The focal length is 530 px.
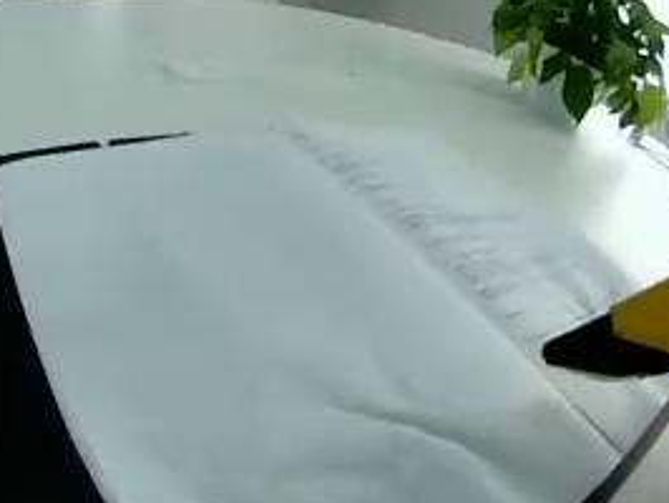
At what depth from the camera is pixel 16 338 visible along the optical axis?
0.165 m

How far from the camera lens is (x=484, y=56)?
149.3cm

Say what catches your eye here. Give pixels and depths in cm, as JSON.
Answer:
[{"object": "potted plant", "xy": [584, 23], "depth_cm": 80.4}]

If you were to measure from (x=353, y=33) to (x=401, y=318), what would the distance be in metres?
0.887

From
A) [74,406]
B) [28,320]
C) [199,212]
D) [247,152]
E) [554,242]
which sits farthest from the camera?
[554,242]

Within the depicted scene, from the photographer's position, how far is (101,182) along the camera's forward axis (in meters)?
0.264

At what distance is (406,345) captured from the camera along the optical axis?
21.7 centimetres

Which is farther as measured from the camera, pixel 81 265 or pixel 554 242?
pixel 554 242

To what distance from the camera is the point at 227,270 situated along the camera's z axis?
227mm

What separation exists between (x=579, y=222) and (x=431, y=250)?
0.803 ft

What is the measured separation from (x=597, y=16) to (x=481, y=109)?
1.160 ft

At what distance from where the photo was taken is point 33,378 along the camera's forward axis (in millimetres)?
153

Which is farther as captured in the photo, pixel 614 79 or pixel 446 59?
pixel 446 59

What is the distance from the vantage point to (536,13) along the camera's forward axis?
824 millimetres

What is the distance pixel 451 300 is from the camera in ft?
0.834

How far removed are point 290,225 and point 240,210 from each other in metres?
0.027

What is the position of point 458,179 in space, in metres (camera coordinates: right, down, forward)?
(0.097, -0.058, 0.404)

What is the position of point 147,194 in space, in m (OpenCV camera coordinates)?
(-0.096, -0.032, 0.263)
